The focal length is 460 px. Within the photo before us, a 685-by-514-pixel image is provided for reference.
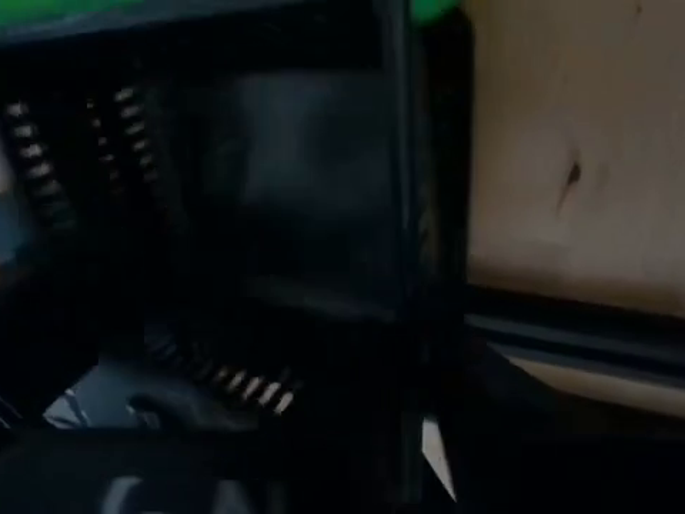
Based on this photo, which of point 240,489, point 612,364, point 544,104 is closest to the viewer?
point 240,489

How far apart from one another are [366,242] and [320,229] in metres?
0.02

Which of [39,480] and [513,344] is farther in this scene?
[513,344]

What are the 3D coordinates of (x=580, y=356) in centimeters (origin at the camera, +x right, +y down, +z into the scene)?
(10.0, 4.2, 18.6)

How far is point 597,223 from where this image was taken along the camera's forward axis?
0.552ft

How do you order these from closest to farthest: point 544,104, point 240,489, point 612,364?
1. point 240,489
2. point 544,104
3. point 612,364

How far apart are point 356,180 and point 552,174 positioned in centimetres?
7.3

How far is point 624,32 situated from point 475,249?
92mm

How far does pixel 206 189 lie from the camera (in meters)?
0.20

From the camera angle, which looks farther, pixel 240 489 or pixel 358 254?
pixel 358 254

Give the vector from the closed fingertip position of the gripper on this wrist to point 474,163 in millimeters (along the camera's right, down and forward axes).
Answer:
(32, -56, 65)

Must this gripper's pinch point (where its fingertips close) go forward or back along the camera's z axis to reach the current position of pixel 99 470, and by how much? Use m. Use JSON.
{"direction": "back", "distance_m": 0.073}

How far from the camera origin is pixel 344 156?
0.18 metres

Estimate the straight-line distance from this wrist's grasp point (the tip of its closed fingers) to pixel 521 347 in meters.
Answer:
0.11

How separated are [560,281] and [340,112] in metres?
0.11

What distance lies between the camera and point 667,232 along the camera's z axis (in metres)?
0.16

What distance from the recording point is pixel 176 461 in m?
0.04

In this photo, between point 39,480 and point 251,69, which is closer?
point 39,480

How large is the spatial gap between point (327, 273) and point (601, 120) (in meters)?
0.12

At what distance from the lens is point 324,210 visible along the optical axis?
0.19 m

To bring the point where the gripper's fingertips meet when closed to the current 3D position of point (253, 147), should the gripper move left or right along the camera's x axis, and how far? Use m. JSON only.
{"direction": "left", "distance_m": 0.054}

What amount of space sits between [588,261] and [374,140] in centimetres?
9.7

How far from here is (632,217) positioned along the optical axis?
16.2 centimetres

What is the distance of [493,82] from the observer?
15.6 cm

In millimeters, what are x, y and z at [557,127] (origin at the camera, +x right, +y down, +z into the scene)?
(75, -45, 156)

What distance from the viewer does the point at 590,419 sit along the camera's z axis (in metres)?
0.06

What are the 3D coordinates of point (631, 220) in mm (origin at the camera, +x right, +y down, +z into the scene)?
(107, -14, 163)
